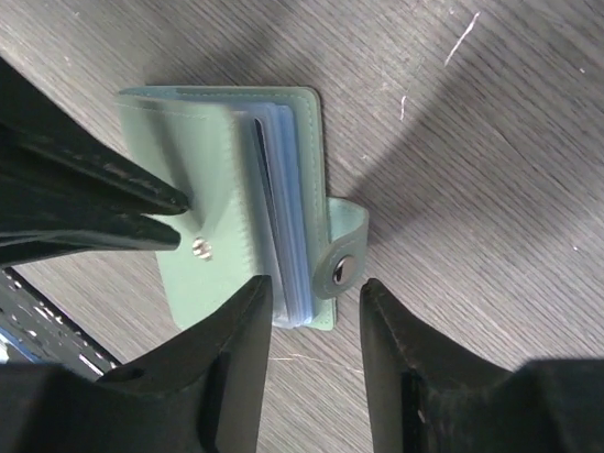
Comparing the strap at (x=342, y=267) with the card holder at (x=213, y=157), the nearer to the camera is the card holder.
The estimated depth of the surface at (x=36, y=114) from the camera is twelve centimetres.
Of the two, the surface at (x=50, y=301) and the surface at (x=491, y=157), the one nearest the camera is the surface at (x=491, y=157).
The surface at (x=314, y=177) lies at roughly seventeen centimetres from the camera.
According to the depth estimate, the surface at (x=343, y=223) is eighteen centimetres from the camera.
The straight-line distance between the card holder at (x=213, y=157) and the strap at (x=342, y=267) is six centimetres.
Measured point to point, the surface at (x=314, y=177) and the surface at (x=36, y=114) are nine centimetres apart.
